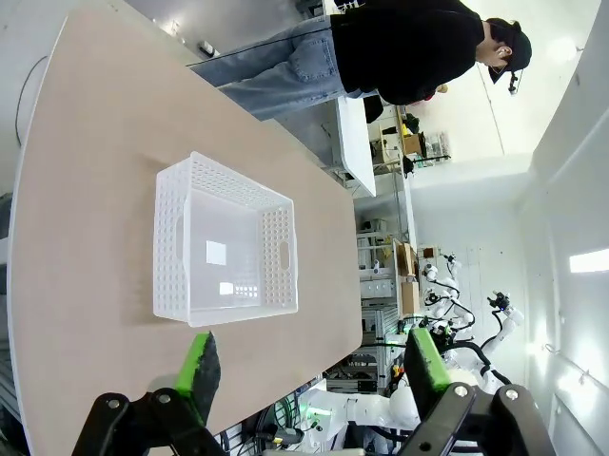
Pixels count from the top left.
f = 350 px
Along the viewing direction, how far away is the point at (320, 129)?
348 cm
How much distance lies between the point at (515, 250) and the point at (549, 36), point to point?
301 cm
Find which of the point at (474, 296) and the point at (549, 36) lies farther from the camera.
the point at (474, 296)
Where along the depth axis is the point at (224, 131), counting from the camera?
59 cm
